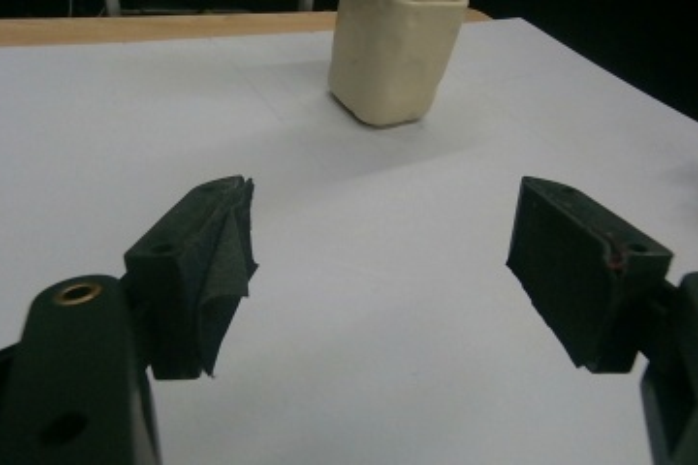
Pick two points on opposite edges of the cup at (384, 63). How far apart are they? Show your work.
Real span ≈ 9.9 cm
Edge pixels: (330, 63), (446, 63)
Span in pixels = 446 − 330 = 116 px
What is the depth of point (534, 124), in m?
0.444
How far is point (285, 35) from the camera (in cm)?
46.8
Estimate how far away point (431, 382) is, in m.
0.215
